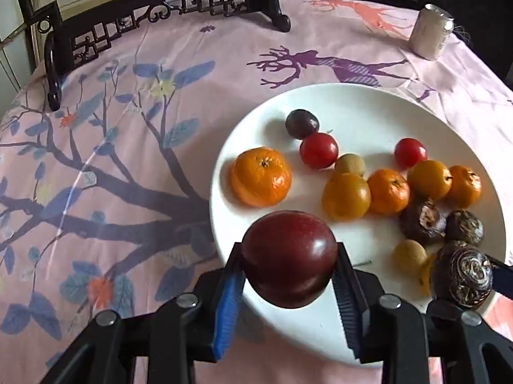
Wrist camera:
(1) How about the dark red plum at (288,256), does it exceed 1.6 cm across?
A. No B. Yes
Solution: B. Yes
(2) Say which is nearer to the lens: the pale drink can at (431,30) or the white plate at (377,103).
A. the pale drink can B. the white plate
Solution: B. the white plate
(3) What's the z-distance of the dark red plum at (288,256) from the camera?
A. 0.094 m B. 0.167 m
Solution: A. 0.094 m
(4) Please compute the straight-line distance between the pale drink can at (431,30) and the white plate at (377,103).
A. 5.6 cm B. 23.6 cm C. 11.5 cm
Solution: B. 23.6 cm
